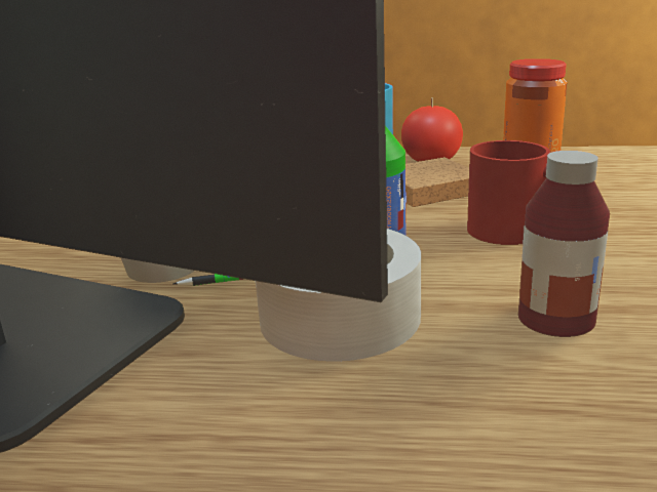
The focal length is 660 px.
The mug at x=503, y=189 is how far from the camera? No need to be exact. About 21 inches
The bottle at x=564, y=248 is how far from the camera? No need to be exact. About 16 inches
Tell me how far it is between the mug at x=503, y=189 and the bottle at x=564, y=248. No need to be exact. About 6 inches
